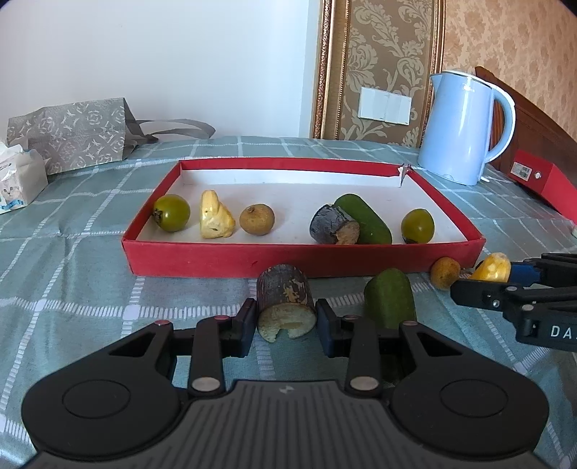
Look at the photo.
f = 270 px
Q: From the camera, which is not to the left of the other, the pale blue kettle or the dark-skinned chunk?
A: the pale blue kettle
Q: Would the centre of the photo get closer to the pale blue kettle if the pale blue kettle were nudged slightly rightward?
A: no
